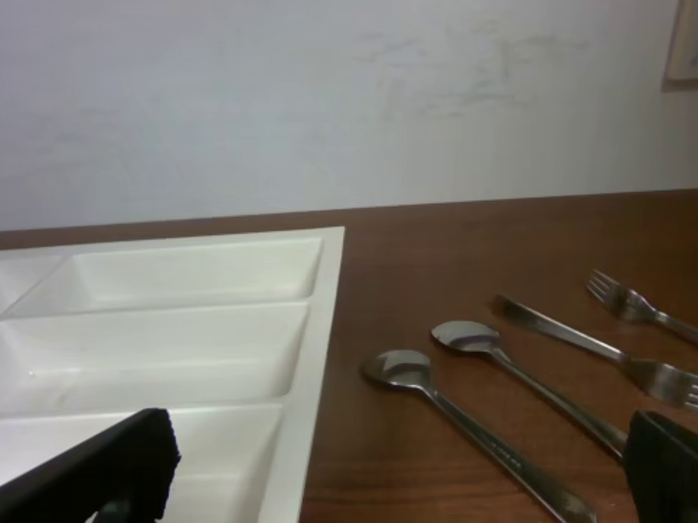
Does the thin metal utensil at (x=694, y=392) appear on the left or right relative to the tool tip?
right

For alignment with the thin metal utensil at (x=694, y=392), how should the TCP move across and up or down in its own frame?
right: 200 mm; down: 140 mm

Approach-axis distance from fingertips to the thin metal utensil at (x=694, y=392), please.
about 178 mm

